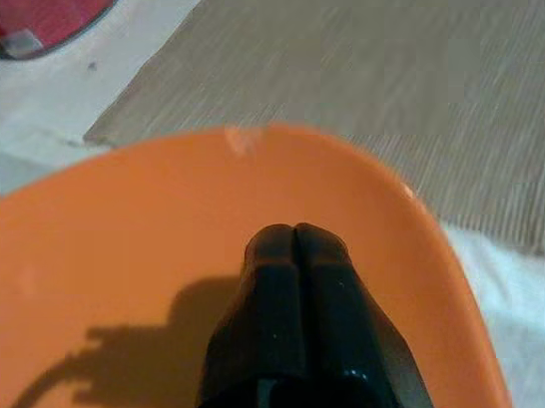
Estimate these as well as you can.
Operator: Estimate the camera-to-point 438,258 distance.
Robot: Approximately 10.9 centimetres.
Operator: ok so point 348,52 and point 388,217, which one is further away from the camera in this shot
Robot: Point 348,52.
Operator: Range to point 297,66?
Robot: Approximately 17.4 centimetres.
